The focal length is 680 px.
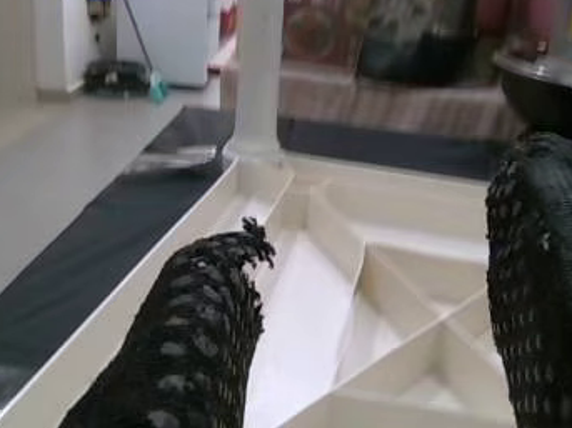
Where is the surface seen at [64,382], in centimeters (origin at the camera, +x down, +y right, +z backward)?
(7.1, -9.4, -29.1)

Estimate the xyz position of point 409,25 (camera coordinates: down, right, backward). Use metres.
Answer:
(-0.319, 0.210, -1.122)

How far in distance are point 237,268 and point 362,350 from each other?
0.279 meters

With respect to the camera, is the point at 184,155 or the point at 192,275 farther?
the point at 184,155

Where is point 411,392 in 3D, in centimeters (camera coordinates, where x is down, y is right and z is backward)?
(8.5, 6.0, -31.9)

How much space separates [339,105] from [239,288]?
3.556ft

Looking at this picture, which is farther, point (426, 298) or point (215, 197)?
point (215, 197)

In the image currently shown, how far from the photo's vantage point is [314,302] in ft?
1.371

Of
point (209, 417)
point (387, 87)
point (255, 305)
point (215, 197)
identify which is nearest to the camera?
point (209, 417)

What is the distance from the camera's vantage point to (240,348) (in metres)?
0.083

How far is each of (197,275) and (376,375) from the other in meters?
0.229

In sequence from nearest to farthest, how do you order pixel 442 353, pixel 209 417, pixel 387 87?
pixel 209 417
pixel 442 353
pixel 387 87

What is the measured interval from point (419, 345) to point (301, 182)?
242 mm

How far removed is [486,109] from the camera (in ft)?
3.757

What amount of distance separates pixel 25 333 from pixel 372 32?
0.889 meters

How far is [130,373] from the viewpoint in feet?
0.228

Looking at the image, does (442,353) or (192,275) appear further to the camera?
(442,353)

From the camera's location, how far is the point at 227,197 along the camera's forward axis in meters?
0.526

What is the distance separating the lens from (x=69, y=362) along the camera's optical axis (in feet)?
0.969

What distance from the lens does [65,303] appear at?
39.8 cm

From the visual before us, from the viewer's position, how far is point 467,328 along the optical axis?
341 mm

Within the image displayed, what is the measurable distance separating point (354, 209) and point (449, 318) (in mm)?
213

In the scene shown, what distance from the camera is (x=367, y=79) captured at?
113.5 cm
